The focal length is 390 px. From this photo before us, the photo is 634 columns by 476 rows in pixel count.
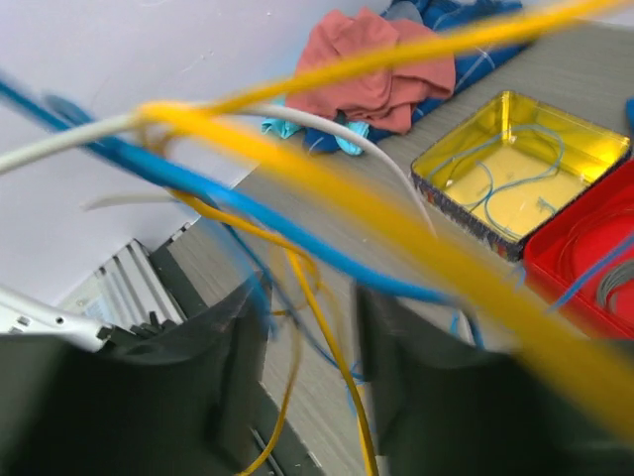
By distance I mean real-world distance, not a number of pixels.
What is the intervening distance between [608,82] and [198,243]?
0.626 meters

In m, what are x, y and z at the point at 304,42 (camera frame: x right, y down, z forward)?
(-0.025, -0.349, 0.689)

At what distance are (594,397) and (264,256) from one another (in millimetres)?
541

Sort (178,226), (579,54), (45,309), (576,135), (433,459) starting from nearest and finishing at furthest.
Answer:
(433,459)
(45,309)
(576,135)
(579,54)
(178,226)

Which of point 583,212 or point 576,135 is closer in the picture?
point 583,212

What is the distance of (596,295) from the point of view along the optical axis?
367 millimetres

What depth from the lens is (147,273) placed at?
2.057 ft

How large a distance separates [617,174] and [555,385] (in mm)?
455

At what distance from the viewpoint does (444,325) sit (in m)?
0.416

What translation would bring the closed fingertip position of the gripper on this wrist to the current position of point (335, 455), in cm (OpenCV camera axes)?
(2.0, 20.0, 23.5)

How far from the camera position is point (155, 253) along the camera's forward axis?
671 millimetres

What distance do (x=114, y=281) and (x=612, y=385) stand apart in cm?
71.2

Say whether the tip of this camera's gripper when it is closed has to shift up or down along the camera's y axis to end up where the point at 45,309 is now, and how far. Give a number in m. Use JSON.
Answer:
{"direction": "down", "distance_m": 0.048}

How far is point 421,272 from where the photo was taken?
1.508 feet

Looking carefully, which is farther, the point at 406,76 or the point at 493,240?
the point at 406,76

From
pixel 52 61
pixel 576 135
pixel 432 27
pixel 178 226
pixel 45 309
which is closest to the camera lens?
pixel 45 309

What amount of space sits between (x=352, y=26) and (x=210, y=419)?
1.925 feet

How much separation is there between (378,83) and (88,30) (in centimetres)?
39.3

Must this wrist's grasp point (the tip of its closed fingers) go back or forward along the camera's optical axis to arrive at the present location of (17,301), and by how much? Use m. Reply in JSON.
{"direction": "forward", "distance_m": 0.186}

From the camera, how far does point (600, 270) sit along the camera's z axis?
1.250 ft

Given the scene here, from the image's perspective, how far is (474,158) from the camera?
1.686 ft

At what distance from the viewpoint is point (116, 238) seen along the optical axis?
666mm

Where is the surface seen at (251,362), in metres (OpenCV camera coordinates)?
(-0.018, 0.034, 0.105)

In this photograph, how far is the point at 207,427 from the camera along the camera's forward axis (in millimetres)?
66

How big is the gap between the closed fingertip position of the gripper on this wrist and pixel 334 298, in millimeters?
333

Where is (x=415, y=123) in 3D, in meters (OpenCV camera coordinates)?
(0.149, -0.175, 0.595)
